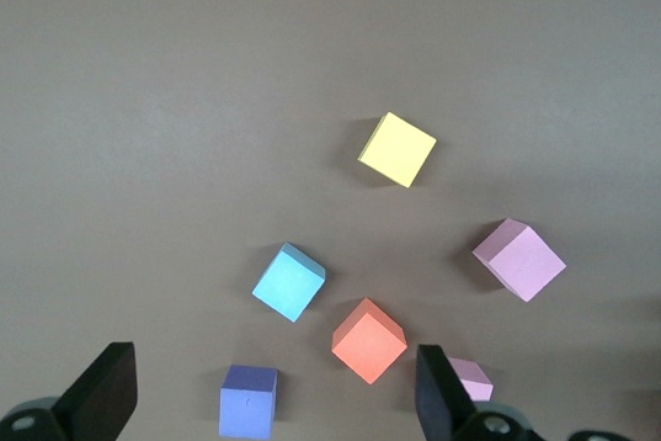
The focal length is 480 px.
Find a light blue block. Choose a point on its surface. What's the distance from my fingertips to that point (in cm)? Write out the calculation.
Where the fingertips would meet: at (275, 371), depth ≈ 16.4 cm
Light blue block: at (294, 277), depth ≈ 53.8 cm
Ahead = object depth - fingertip depth = 53.8 - 16.4 = 37.4 cm
Right of the fingertips ≈ -0.2 cm
Down from the fingertips ≈ 3.5 cm
Total distance = √(ahead² + right² + down²) = √(37.4² + (-0.2)² + 3.5²) = 37.6 cm
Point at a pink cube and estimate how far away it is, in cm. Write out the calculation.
Position in the image: (513, 253)
Edge pixels: (494, 232), (545, 285)
Span in the image = √((545 - 494)² + (285 - 232)²) = 74 px
Real span ≈ 7.9 cm
Depth = focal length · real span / span in the image = 480 · 7.9 / 74 = 51.2 cm
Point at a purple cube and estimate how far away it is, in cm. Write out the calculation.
Position in the image: (248, 394)
Edge pixels: (221, 399), (275, 404)
Span in the image = √((275 - 221)² + (404 - 399)²) = 54 px
Real span ≈ 6.3 cm
Depth = focal length · real span / span in the image = 480 · 6.3 / 54 = 56.0 cm
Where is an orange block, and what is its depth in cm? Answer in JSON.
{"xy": [368, 340], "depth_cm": 53.8}
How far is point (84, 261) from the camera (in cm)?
60.7
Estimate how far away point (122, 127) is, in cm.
59.0
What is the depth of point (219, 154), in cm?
58.8
